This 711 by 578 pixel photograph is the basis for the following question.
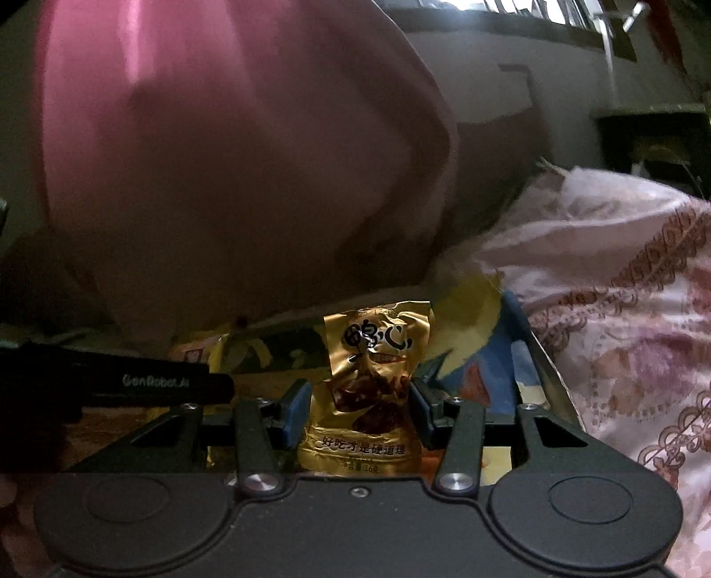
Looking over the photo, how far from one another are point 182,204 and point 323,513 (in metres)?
0.632

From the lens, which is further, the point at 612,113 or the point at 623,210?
the point at 612,113

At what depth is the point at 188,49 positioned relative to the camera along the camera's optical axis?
0.416m

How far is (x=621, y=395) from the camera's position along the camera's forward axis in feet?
0.643

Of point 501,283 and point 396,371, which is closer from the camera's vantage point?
point 396,371

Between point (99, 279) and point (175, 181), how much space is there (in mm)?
249

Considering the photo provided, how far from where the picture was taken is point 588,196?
366 millimetres

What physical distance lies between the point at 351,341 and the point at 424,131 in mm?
411

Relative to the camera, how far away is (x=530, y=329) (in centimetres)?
27.4

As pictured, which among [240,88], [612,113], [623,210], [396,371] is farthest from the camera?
[612,113]

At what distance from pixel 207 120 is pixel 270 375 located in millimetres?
450

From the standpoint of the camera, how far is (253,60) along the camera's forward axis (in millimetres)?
433

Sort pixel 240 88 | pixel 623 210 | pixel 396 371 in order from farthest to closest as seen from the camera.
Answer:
pixel 240 88, pixel 623 210, pixel 396 371

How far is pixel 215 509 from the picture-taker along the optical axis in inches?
1.80

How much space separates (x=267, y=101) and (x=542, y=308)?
1.672ft

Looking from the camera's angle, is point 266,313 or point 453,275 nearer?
point 453,275

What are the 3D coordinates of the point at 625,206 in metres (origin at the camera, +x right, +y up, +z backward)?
(0.338, 0.127, -0.306)

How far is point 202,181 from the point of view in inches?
20.73

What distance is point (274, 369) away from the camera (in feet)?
1.298

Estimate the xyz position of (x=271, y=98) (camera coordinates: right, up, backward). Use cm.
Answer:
(-14.7, 34.6, -46.1)

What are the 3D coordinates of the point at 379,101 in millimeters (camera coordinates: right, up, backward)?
(33, 326, -456)

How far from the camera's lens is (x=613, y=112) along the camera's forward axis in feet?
1.829

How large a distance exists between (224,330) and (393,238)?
35.1cm
